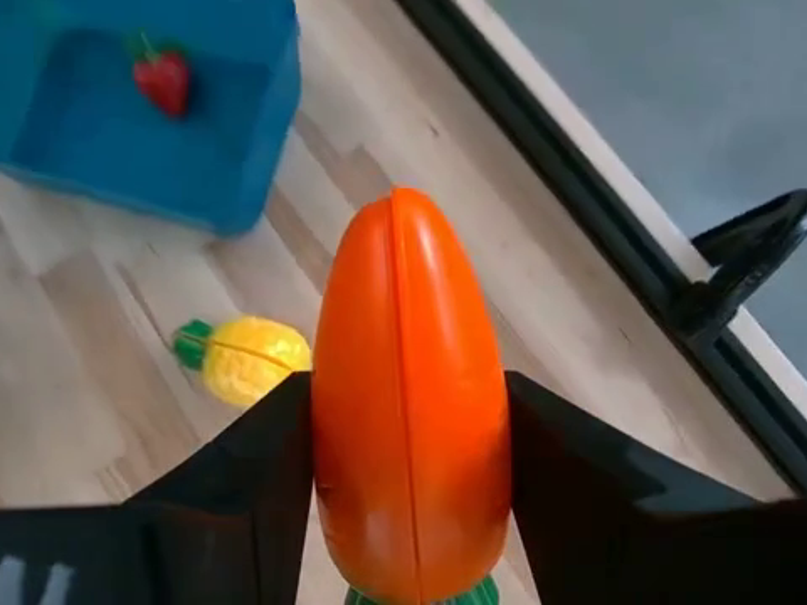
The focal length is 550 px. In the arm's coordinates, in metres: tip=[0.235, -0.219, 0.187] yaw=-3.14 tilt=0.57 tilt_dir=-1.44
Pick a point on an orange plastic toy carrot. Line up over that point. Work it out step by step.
Orange plastic toy carrot: at (411, 429)
Where the gripper would land: (412, 396)
Error right in the picture ≈ -0.001 m
Error up in the picture ≈ -0.005 m
Picture right, in the arm's axes = (cos(yaw), sin(yaw)) = (cos(-3.14), sin(-3.14)) = (-1.000, -0.002)
Picture up, in the arm's axes = (-sin(yaw), cos(yaw)) = (0.002, -1.000)
Move = error right × picture right + error up × picture up = -0.001 × (-1.000, -0.002) + (-0.005) × (0.002, -1.000) = (0.001, 0.005) m
New position = tip + move = (0.235, -0.219) + (0.001, 0.005) = (0.236, -0.214) m
Distance to move = √(0.001² + 0.005²) = 0.005 m
Already lined up (within 0.02 m)? 0.005 < 0.02, so yes
